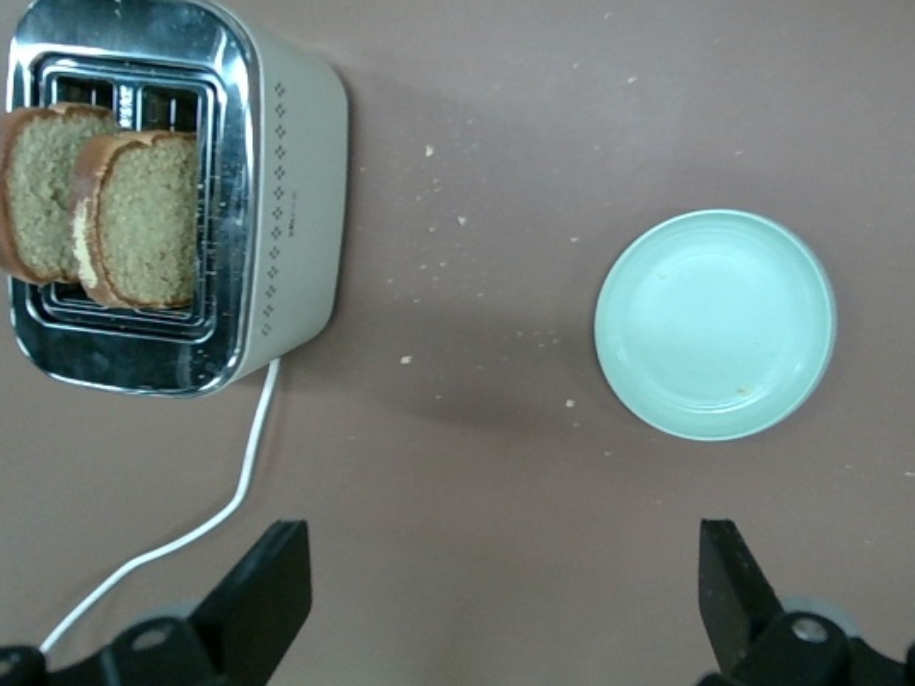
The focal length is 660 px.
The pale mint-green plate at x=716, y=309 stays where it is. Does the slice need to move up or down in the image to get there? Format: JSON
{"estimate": "down"}

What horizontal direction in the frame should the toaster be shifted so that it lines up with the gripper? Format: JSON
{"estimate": "right"}

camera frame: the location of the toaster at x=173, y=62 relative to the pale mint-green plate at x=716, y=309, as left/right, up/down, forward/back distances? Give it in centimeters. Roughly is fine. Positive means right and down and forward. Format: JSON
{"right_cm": -36, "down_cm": -15, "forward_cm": -18}

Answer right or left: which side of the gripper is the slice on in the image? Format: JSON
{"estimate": "left"}

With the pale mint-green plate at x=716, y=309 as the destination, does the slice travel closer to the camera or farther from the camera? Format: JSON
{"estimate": "farther"}

